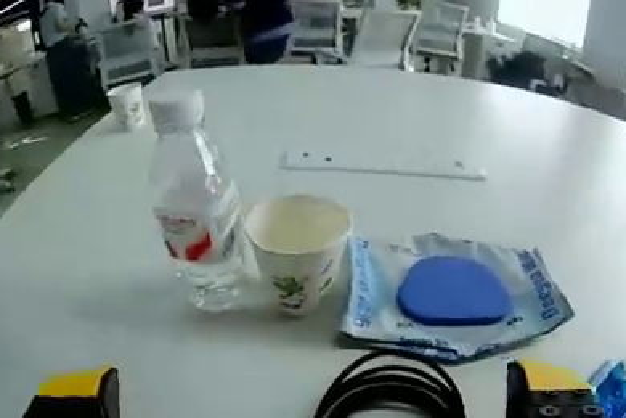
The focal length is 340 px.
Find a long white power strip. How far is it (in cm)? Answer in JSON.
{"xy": [389, 163], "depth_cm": 46.6}
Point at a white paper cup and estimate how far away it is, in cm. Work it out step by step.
Pixel: (299, 232)
Edges: (289, 197), (323, 294)
Apparent span = √((323 - 289)² + (294 - 197)²) = 103 px
Physical span ≈ 7.9 cm
Distance from the camera = focal length × physical span / apparent span = 340 × 7.9 / 103 = 26.1 cm
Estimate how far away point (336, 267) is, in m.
0.254
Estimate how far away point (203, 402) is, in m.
0.213
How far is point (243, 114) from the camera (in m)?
0.612
